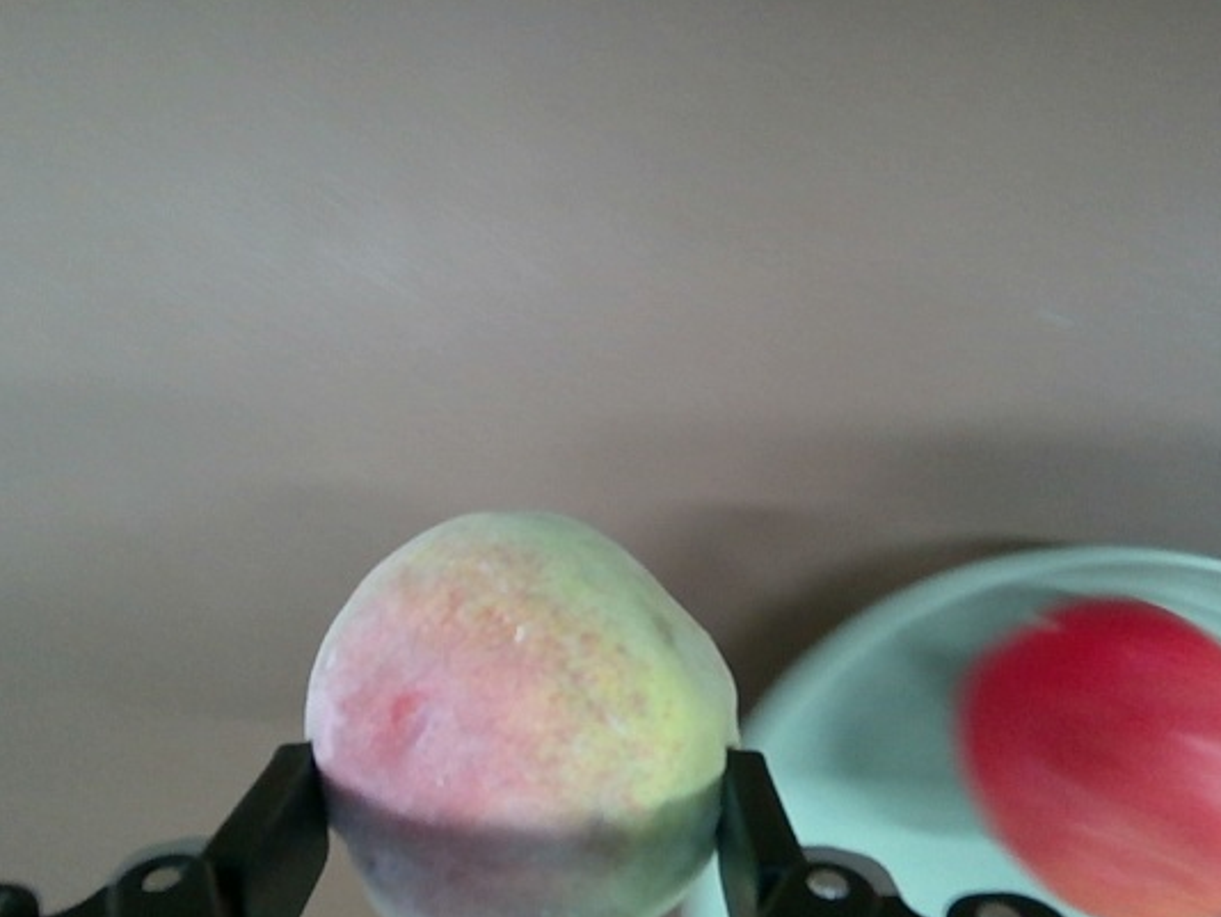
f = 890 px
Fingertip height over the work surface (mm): 122
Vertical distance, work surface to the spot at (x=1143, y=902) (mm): 72
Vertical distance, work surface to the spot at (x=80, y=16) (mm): 0
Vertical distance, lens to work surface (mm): 276
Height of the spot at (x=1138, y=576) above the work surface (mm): 19
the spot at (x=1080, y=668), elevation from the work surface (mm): 58
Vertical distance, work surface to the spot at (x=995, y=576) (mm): 27
